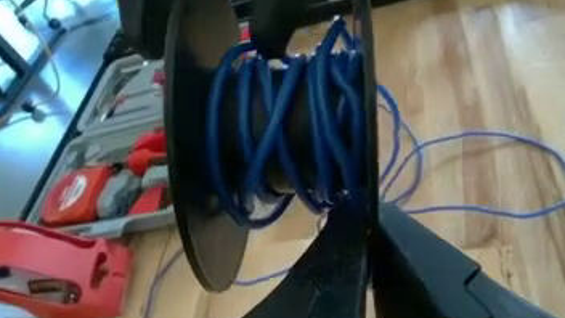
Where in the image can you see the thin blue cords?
[475,211]

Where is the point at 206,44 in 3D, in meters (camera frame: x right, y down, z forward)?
(-0.018, -0.028, 0.126)

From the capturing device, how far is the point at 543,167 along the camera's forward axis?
1.135 feet

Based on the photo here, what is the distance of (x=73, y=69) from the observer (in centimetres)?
288.7

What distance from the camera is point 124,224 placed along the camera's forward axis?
0.44 metres

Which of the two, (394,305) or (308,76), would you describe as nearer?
(394,305)

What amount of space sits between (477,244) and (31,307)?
1.034ft

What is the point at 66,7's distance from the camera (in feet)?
11.49

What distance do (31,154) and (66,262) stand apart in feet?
7.34

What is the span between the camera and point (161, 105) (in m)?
0.55

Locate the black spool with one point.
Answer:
(278, 127)

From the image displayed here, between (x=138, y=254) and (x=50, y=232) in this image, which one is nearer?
(x=50, y=232)

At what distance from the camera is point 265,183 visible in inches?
4.88

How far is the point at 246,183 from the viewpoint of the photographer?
12.3 centimetres

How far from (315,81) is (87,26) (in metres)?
3.42

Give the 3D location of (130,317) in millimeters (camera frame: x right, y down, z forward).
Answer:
(-114, 120, 402)

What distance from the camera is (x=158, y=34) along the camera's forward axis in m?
0.13

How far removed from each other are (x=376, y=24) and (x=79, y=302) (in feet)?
1.24

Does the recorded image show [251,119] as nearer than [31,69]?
Yes
